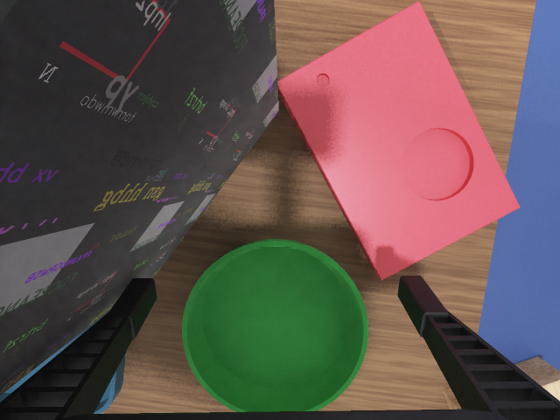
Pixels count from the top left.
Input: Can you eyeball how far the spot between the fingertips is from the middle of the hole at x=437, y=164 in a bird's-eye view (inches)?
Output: 3.7 inches
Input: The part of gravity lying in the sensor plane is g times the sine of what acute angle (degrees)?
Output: 5 degrees
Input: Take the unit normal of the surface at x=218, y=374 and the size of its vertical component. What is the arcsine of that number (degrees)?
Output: 18 degrees
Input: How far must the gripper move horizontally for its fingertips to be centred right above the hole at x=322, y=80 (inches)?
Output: 3.7 inches
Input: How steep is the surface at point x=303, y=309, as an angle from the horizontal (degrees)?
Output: 0 degrees
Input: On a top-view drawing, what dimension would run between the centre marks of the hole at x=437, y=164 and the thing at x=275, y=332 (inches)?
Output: 4.6 inches
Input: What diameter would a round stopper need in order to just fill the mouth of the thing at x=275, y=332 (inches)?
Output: 3.5 inches
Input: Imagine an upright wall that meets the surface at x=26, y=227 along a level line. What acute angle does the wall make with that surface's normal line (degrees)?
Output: 90 degrees
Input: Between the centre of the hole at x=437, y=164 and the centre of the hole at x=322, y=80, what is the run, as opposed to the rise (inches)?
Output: 2.8 inches
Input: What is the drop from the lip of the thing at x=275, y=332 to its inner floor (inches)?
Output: 0.7 inches
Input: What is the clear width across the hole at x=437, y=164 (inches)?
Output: 1.4 inches
